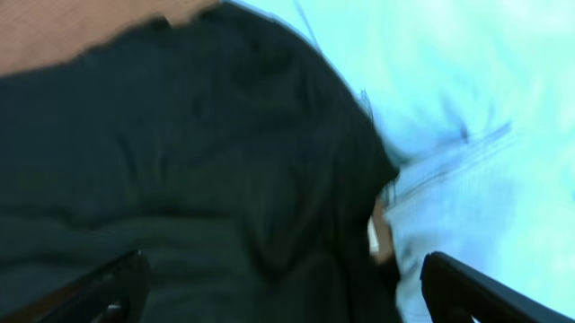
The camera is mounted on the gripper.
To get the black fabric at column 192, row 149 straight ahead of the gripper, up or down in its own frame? Down.
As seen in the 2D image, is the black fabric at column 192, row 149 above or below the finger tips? Above.
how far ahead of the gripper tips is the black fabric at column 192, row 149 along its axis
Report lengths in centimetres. 16.2 centimeters.
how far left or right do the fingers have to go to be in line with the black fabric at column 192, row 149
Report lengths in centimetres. Left 8.1 centimeters.
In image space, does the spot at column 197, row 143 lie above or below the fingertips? Above.
